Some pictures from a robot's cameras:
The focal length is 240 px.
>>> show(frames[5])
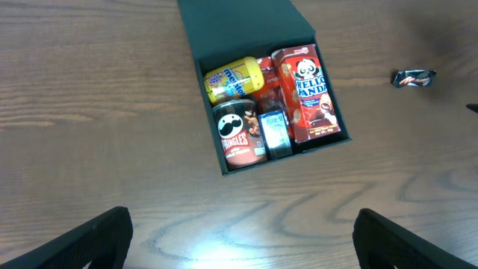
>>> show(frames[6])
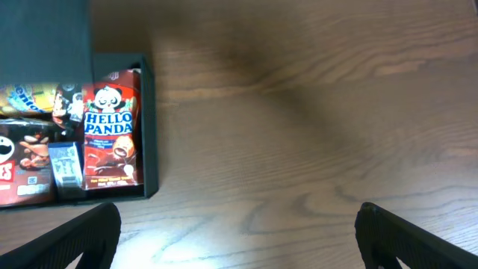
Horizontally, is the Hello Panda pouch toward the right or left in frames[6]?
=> left
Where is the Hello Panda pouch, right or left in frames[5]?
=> right
